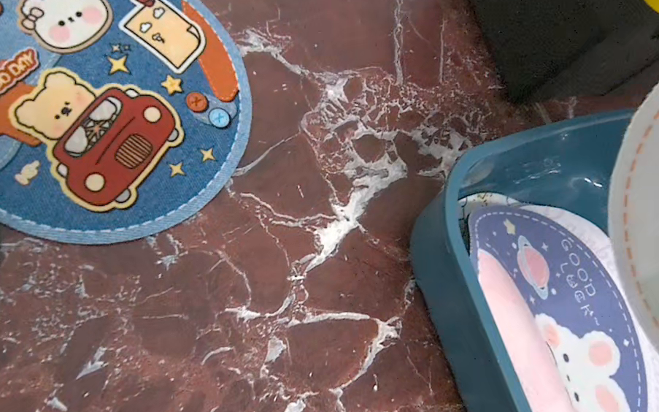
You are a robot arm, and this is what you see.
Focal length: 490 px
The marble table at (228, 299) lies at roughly 0.28 m from the camera.
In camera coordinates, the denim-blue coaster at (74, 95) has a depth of 0.28 m.
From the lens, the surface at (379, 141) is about 0.35 m away.
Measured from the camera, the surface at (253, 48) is 0.34 m away.
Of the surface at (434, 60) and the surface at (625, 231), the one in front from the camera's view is the surface at (625, 231).
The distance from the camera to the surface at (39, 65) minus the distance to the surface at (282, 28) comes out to -0.08 m.
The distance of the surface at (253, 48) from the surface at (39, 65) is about 0.13 m.
